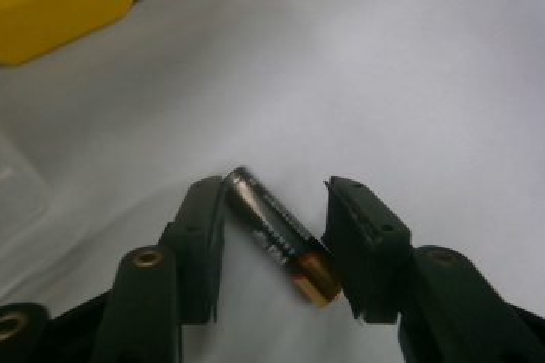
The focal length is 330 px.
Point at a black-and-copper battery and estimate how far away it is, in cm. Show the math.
Pixel: (280, 233)
Edges: (227, 176), (337, 295)
Apparent span = √((337 − 227)² + (295 − 176)²) = 162 px
Physical span ≈ 4.8 cm
Distance from the camera = focal length × physical span / apparent span = 330 × 4.8 / 162 = 9.8 cm
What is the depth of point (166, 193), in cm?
11.5
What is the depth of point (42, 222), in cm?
10.5
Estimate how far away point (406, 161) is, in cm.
13.6
